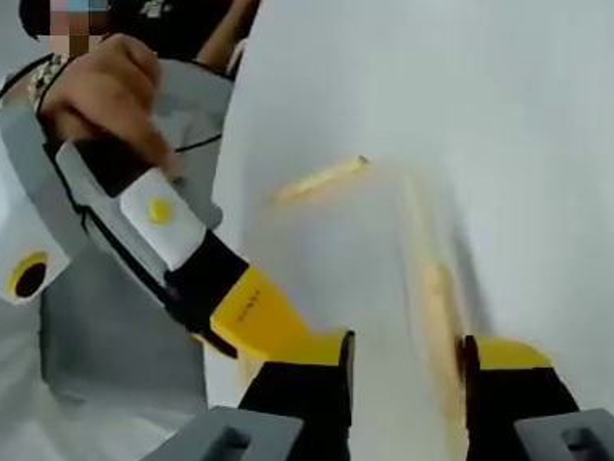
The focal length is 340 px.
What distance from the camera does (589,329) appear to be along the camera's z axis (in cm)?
12.5

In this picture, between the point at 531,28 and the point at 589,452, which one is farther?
the point at 531,28

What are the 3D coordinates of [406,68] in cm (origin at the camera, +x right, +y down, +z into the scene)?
(8.1, -14.0, 26.0)

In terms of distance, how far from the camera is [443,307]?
7.03 inches

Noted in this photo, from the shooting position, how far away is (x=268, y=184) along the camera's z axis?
1.088 feet

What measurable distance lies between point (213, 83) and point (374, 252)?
382mm

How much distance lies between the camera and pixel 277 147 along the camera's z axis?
0.341 m

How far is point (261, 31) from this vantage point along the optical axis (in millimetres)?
503

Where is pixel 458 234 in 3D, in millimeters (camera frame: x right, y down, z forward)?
(91, 4, 191)

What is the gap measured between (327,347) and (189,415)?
0.281 meters

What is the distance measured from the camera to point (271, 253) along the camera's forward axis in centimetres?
29.7

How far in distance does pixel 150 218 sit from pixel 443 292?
15.7 cm

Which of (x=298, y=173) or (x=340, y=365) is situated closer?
(x=340, y=365)

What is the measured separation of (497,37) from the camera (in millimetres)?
208

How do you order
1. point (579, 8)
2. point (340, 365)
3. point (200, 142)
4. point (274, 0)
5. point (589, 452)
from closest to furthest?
point (589, 452) < point (340, 365) < point (579, 8) < point (200, 142) < point (274, 0)

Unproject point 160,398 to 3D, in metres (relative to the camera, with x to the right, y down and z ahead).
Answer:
(-0.156, 0.166, 0.288)

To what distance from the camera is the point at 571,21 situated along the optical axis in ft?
0.541

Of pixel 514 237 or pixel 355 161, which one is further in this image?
pixel 355 161

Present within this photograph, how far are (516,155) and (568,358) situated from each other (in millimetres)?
128

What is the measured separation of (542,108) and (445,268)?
0.124 meters

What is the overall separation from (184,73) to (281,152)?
24.2 centimetres

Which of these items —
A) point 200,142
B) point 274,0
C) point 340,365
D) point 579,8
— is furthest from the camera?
point 274,0

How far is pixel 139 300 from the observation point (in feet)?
1.052
